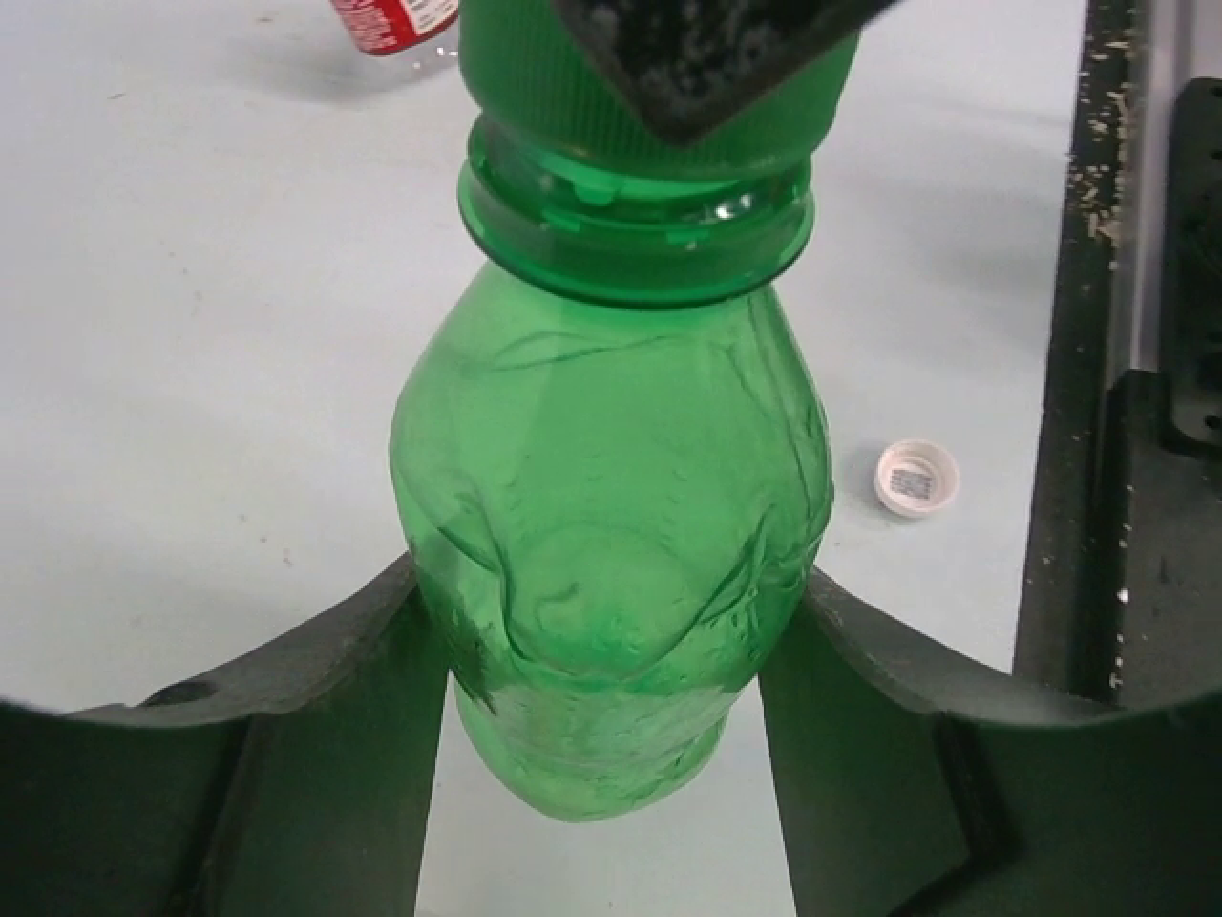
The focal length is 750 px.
Input: Need to know the nearer one: the green cap @ (x=527, y=75) or the white cap @ (x=919, y=472).
Output: The green cap.
Input: Grasp planning: width of the white cap @ (x=919, y=472) in cm?
Output: 3.2 cm.
Input: What's the spatial distance between the green bottle @ (x=608, y=444) and the white cap @ (x=919, y=472) in cm?
Output: 24.9 cm.
